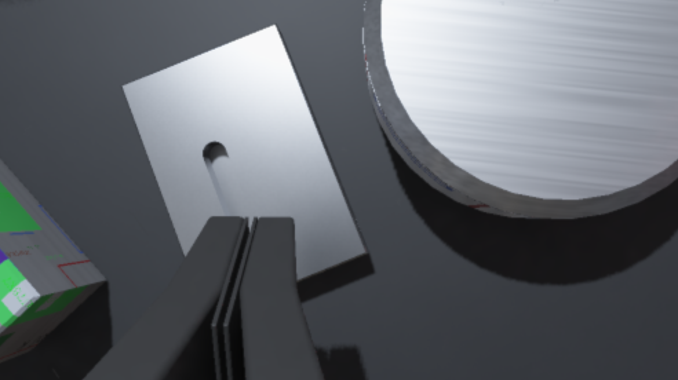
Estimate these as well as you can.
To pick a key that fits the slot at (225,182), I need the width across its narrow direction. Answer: 0.006 m
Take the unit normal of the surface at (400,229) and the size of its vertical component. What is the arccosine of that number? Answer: 0°
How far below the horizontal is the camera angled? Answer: 86°
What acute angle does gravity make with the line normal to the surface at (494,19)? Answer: 0°
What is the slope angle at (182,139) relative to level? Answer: 0°
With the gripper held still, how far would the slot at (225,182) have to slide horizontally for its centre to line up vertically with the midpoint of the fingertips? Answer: 0.024 m
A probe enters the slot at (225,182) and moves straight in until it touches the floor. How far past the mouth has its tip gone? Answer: 0.006 m
